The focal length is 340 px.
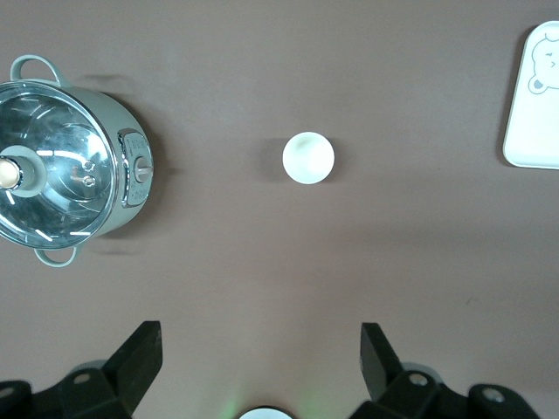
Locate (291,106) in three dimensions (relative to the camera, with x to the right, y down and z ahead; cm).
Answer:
(1.5, -18.1, 57.4)

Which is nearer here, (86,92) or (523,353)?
(86,92)

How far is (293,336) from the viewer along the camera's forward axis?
2.190 feet

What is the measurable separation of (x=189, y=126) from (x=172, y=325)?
392 mm

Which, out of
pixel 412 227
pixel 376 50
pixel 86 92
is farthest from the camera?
pixel 412 227

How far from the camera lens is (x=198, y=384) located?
27.74 inches

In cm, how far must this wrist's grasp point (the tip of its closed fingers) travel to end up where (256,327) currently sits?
53.1

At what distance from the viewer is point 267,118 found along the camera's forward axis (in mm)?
581

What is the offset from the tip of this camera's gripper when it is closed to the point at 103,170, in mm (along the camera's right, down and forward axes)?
(-266, -128, 356)

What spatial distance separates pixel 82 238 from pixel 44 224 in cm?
7.3

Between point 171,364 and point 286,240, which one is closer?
point 286,240

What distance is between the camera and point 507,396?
3.81 inches

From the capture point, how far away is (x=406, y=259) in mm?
619

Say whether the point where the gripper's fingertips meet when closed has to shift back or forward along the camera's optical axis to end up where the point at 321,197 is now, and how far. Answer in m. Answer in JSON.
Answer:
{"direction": "forward", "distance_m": 0.441}

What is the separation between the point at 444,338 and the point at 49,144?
0.774m

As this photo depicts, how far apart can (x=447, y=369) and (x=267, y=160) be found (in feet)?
1.768

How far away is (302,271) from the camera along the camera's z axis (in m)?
0.637

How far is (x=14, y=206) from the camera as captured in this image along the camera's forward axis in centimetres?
50.6

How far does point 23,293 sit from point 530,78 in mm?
1011

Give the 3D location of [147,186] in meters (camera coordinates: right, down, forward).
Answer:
(-0.223, -0.045, 0.557)

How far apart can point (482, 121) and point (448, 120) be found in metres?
0.056

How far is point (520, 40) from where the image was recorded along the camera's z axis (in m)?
0.531

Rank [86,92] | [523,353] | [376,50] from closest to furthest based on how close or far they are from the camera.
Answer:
[86,92] < [376,50] < [523,353]

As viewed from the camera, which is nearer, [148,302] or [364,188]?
[364,188]

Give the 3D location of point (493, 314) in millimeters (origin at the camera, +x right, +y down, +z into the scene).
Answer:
(397, 191, 632)

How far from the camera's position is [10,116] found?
0.490 meters

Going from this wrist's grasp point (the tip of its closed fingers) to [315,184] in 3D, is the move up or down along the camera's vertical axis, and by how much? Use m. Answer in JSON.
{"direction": "up", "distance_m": 0.113}
